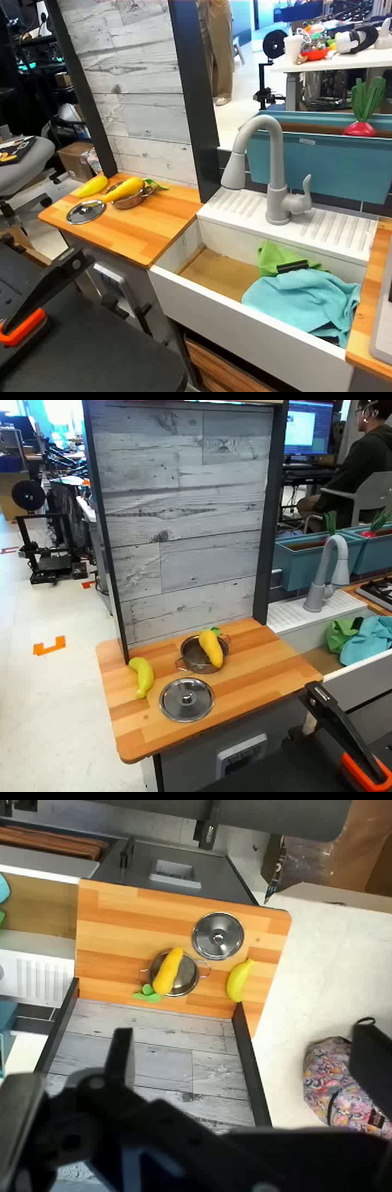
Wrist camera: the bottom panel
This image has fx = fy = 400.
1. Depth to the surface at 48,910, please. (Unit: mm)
820mm
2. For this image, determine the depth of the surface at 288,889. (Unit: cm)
96.1cm
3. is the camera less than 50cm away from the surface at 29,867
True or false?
false
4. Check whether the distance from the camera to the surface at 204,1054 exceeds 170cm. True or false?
false
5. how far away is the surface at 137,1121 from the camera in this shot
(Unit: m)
0.089m
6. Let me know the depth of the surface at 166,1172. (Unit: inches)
3.2in
